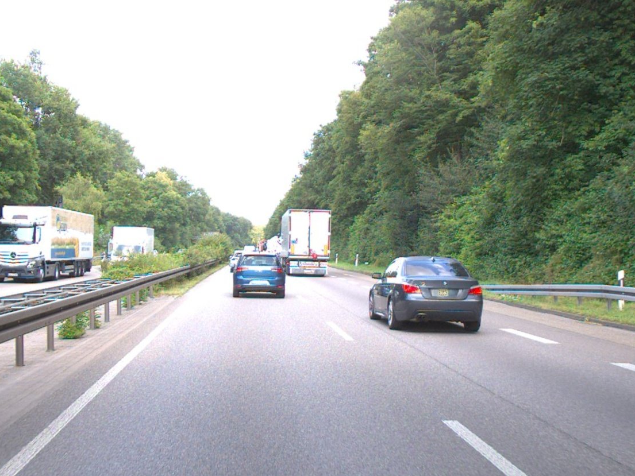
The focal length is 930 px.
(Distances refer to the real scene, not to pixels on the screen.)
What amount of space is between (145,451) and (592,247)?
85.8ft

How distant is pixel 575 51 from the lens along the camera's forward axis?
35087 millimetres

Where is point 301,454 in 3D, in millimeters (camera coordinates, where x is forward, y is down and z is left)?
(7045, 1571, 120)

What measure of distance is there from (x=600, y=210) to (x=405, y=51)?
31362 mm

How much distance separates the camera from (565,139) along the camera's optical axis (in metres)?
42.4

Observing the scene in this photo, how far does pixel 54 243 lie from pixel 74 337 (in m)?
36.6

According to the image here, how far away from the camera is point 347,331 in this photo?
18.1 m

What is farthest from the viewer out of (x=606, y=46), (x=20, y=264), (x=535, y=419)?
(x=20, y=264)

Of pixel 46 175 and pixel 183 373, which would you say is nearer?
pixel 183 373

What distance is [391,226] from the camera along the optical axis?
70.2 m

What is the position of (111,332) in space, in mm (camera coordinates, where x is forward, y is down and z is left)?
(17180, 1694, 3874)

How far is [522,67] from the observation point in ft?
118

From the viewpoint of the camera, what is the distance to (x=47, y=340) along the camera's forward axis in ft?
53.3

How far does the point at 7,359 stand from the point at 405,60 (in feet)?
162

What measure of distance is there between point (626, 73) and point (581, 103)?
8.09 m

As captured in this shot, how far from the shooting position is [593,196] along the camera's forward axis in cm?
3204

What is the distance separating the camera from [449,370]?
1240cm

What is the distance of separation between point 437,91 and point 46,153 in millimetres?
34729

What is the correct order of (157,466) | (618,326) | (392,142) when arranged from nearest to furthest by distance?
(157,466), (618,326), (392,142)

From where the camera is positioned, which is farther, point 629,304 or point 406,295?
point 629,304

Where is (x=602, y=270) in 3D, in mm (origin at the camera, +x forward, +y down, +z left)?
(28711, 952, -8602)

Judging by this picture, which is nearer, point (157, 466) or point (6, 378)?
point (157, 466)

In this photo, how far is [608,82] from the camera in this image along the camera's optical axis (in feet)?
116
